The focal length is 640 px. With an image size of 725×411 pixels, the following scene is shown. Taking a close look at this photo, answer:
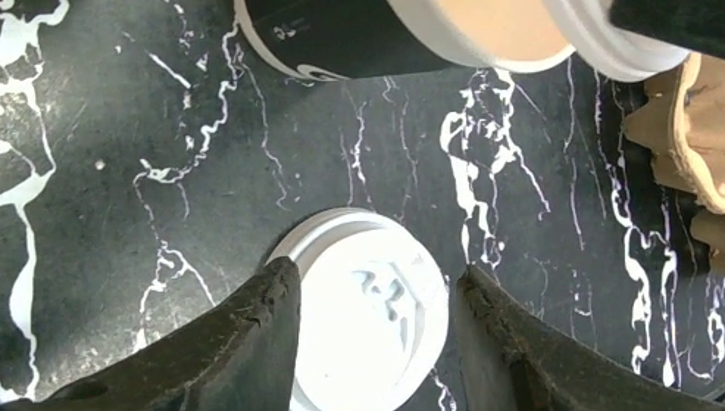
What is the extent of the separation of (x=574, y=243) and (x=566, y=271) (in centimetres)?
1.7

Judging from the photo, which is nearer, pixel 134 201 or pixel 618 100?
pixel 134 201

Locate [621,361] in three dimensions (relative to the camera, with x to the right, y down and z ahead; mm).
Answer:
(164, 99, 396)

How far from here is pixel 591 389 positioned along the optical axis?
0.249 feet

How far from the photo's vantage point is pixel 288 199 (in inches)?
9.99

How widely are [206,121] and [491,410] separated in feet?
0.554

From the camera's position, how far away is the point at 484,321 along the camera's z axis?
10.6 centimetres

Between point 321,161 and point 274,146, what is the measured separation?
2.2cm

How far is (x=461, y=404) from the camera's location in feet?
1.022

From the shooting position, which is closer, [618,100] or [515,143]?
[515,143]

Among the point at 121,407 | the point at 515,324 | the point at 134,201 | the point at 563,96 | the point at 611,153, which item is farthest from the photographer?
the point at 611,153

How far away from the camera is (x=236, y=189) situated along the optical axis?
0.240m

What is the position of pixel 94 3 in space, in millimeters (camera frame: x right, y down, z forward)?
(-88, -66, 210)

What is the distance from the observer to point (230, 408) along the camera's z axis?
0.272ft

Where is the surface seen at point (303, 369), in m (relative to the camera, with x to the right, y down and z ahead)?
(-0.022, 0.061, 0.238)

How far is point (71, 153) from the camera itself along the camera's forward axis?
0.206 meters

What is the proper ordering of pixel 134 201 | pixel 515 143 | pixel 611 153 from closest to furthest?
pixel 134 201, pixel 515 143, pixel 611 153

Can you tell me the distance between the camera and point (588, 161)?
0.375 m

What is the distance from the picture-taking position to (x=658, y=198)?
0.422 metres

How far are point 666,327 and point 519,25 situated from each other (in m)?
0.345

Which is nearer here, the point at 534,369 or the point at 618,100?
the point at 534,369

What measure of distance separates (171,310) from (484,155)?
0.563 feet

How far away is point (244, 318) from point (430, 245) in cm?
19.8
